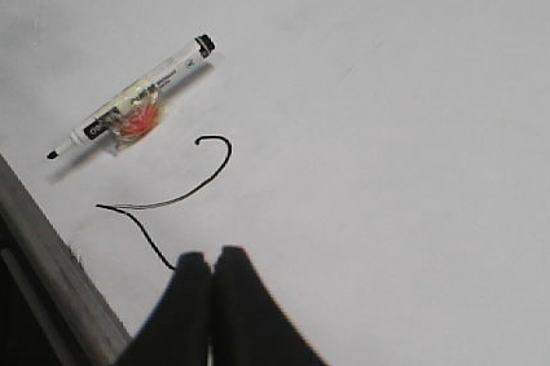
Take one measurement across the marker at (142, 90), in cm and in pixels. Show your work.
Physical size ≈ 13.7 cm
Edge pixels: (49, 158), (211, 42)
Size in the image = √((211 − 49)² + (158 − 42)²) = 199 px
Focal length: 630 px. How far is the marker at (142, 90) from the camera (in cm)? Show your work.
Distance = focal length × physical size ÷ size in the image = 630 × 13.7 ÷ 199 = 43.4 cm
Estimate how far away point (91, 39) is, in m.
0.552
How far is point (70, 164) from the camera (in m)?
0.454
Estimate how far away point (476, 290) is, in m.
0.271
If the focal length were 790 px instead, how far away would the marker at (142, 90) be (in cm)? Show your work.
Distance = focal length × physical size ÷ size in the image = 790 × 13.7 ÷ 199 = 54.4 cm
